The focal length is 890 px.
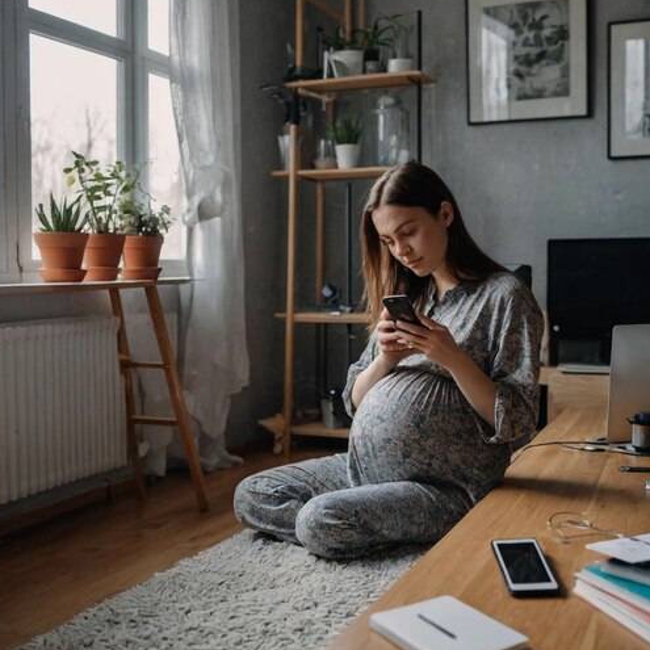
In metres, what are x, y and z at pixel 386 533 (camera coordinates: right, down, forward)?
(0.15, 0.51, 2.18)

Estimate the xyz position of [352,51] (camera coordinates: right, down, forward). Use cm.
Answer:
(13, -125, 408)

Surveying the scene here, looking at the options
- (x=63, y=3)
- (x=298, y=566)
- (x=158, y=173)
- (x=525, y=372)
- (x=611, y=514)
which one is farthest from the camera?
(x=158, y=173)

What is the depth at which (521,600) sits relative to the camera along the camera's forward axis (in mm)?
1127

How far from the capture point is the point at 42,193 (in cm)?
316

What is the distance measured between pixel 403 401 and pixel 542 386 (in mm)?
1770

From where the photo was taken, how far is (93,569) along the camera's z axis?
8.39ft

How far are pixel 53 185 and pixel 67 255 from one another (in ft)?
1.29

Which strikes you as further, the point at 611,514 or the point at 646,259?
the point at 646,259

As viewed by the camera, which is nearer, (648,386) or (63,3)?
(648,386)

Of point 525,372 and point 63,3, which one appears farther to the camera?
point 63,3

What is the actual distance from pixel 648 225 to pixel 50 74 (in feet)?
8.51

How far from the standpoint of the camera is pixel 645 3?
12.9ft

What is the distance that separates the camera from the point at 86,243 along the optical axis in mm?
3029

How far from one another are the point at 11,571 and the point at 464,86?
2.97 meters

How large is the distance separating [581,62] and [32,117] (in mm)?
2421

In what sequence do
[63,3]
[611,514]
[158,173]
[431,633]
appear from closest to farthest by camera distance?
[431,633], [611,514], [63,3], [158,173]

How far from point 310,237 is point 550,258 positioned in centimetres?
130

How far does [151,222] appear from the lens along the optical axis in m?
3.28

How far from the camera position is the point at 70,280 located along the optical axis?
2934mm

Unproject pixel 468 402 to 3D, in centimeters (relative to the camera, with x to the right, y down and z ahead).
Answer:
(33, 18, 208)

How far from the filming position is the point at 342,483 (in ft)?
8.27

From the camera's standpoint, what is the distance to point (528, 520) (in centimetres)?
147
